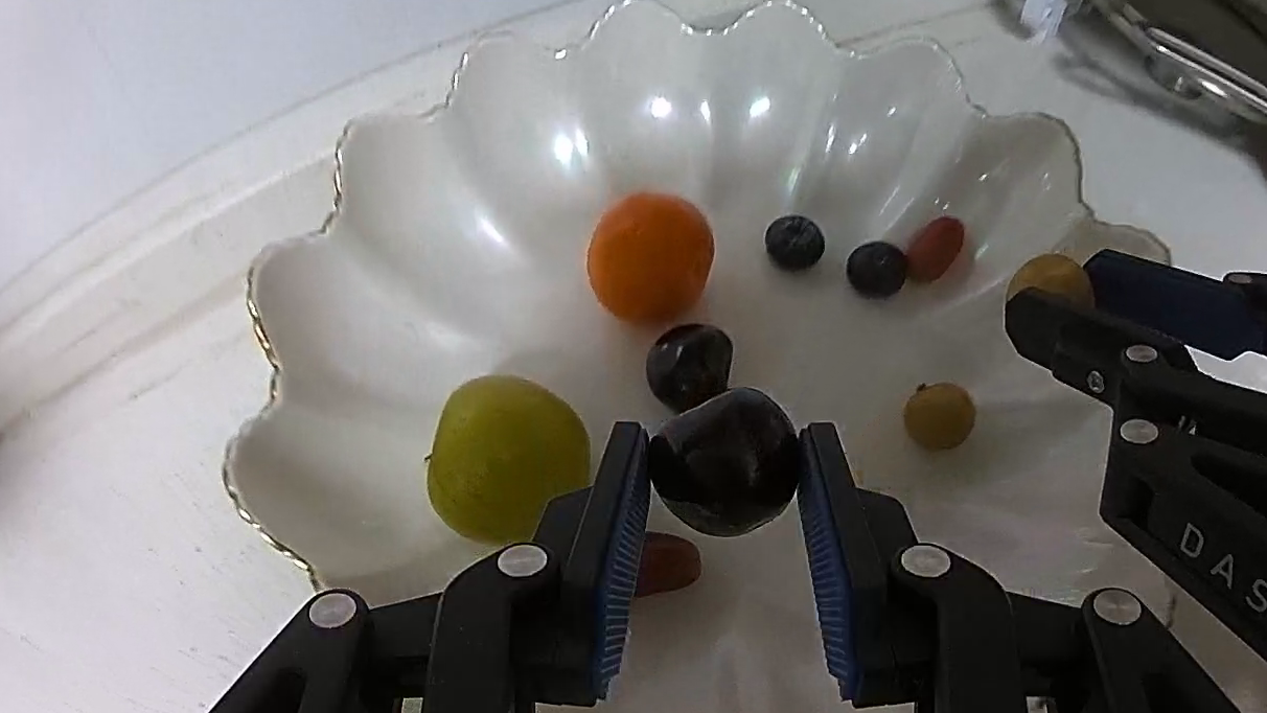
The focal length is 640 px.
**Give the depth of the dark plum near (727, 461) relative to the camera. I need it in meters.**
It's 0.112 meters away.

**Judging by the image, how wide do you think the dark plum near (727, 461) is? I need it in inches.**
roughly 1.1 inches

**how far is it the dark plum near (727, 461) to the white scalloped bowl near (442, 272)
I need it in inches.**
About 5.9 inches, straight-line.

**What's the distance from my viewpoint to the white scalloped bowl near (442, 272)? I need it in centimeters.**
The camera is 21.6 centimeters from the white scalloped bowl near (442, 272).

